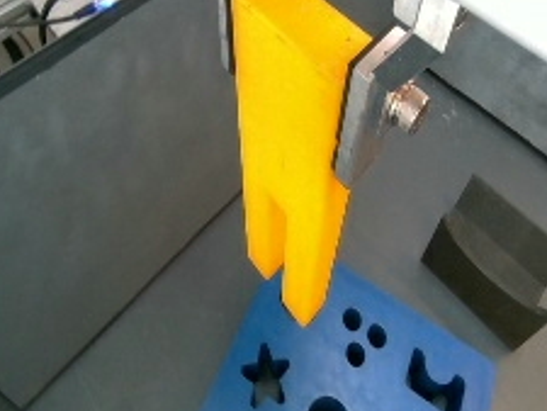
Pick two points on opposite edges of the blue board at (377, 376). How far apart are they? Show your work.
Real size ≈ 25.9 cm
Edge pixels: (217, 376), (492, 376)
Size in pixels = 492 - 217 = 275 px
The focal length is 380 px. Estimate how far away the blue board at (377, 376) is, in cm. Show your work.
Depth = focal length * real size / size in pixels = 380 * 25.9 / 275 = 35.8 cm
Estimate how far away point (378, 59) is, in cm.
10.0
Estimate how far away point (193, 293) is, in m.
0.45
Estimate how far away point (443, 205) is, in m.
0.50
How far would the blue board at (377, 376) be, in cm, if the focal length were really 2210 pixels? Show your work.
Depth = focal length * real size / size in pixels = 2210 * 25.9 / 275 = 208.1 cm
